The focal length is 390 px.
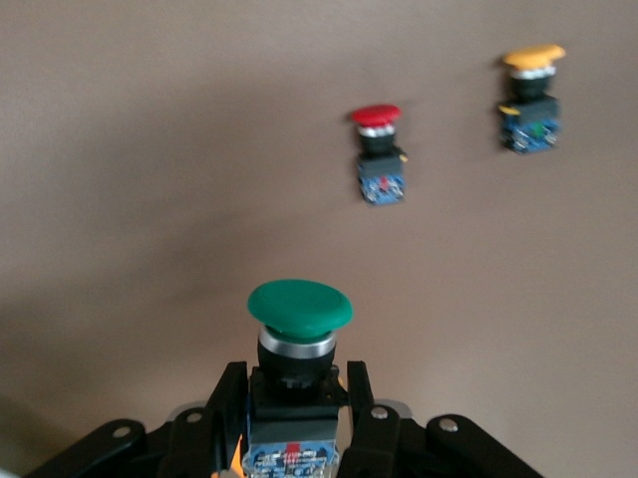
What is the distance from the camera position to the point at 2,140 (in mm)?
305

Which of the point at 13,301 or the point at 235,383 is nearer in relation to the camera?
the point at 235,383

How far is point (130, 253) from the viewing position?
356mm

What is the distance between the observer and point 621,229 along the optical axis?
15.14 inches

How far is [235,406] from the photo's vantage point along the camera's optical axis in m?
0.14

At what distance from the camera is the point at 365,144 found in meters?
0.31

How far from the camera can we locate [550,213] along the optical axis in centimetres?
37.1

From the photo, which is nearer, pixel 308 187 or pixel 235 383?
pixel 235 383

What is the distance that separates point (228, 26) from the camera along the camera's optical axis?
28.2 centimetres

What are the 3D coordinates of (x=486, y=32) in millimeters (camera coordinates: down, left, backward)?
(-162, -129, -297)

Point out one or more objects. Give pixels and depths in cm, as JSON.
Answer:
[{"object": "green button", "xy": [299, 344], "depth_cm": 13.0}]

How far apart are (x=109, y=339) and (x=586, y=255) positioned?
1.644 ft

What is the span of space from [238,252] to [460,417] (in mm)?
284

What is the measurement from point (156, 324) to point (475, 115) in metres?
0.36

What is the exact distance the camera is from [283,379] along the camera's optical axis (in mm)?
135

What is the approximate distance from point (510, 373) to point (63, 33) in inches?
21.73

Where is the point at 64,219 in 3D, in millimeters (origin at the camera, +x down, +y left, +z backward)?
(-19, 227, -337)

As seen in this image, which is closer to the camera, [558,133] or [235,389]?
[235,389]
